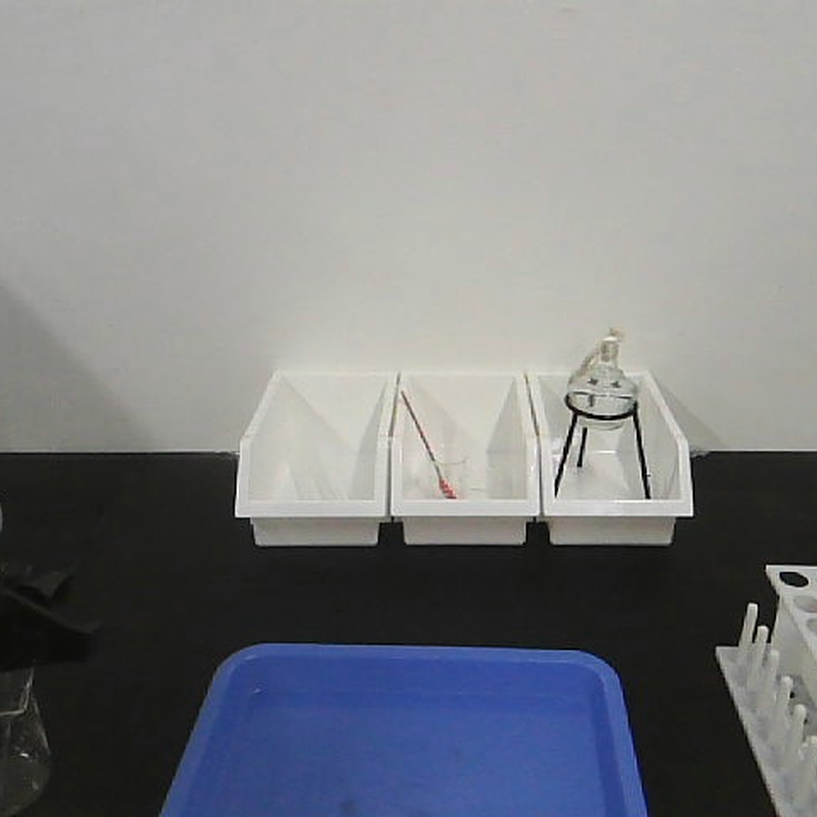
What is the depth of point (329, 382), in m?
1.038
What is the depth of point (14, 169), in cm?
94.1
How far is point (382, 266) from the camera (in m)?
0.990
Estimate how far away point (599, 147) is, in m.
0.932
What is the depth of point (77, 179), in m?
0.953
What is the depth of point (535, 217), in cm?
96.6
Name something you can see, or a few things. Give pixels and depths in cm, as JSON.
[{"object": "glass alcohol lamp", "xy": [599, 390], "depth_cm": 93.7}, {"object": "small glass beaker in bin", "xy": [451, 472], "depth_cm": 101.5}]
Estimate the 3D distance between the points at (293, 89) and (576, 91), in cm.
30.7
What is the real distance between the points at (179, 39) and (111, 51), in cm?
7.5
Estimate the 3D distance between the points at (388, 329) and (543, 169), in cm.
26.2
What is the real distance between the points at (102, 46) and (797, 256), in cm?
81.4
